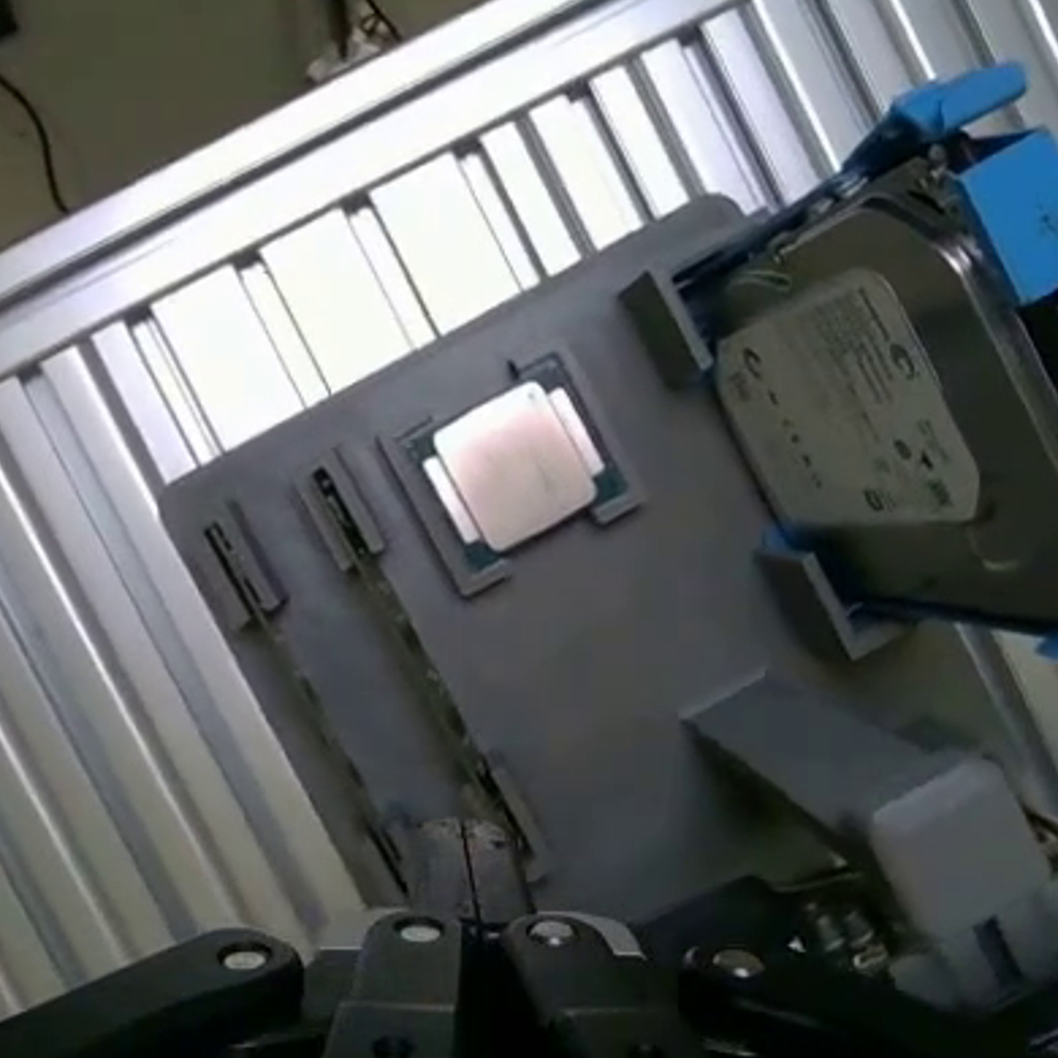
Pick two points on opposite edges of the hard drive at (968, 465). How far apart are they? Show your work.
True size ≈ 10.2 cm
Endpoints: (835, 195), (1050, 630)
Size in the image = sqrt((1050 - 835)^2 + (630 - 195)^2) = 485 px
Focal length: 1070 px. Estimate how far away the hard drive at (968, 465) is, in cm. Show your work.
Distance = focal length * true size / size in the image = 1070 * 10.2 / 485 = 22.5 cm
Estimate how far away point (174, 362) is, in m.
0.346
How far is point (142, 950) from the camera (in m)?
0.352
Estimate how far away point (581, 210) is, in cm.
34.2
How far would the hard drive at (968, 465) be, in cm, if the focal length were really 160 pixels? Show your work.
Distance = focal length * true size / size in the image = 160 * 10.2 / 485 = 3.4 cm
